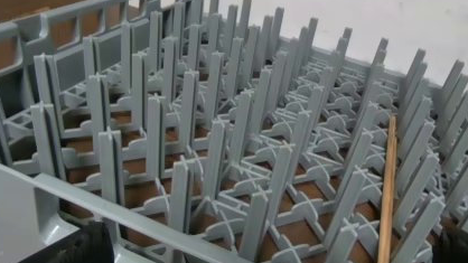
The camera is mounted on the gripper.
Need the left-right offset of the wooden chopstick at x=390, y=169 wrt the fingertips. (Unit: meters) Reply in plain English.
To line the gripper up with the wooden chopstick at x=390, y=169, it needs to move 0.12 m right.
Along the approach direction, how far must the gripper still advance to reach the wooden chopstick at x=390, y=169 in meters? Reply in plain English.
Along the gripper's pointing direction, the wooden chopstick at x=390, y=169 lies ahead of the fingertips by 0.24 m.
